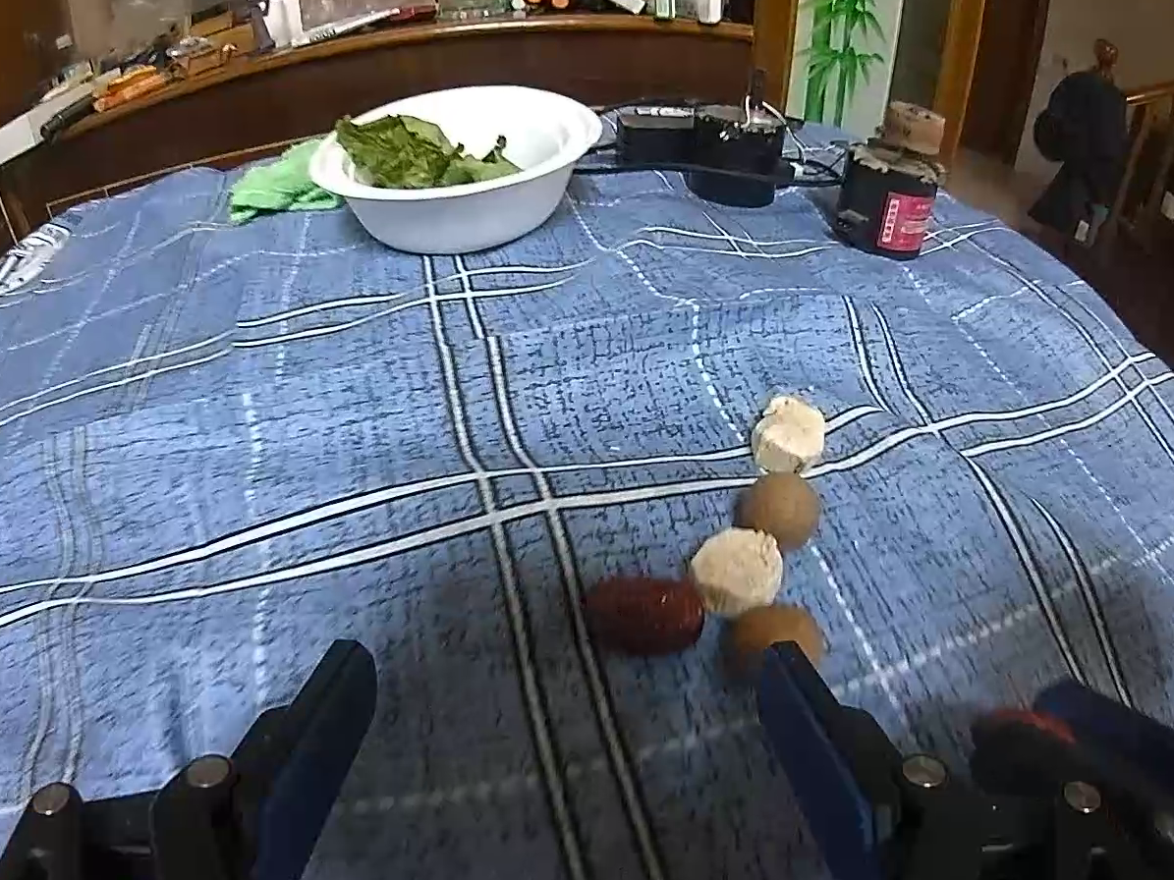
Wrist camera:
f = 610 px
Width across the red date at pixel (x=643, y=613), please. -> Looks like 1.9 cm.
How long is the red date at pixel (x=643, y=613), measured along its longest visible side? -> Maybe 2.8 cm.
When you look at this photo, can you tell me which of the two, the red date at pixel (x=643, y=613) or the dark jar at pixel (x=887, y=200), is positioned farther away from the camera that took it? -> Probably the dark jar.
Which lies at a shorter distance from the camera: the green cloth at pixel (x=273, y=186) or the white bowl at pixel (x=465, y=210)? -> the white bowl
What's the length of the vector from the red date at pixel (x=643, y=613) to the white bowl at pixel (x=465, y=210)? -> Best guess: 18.9 cm.
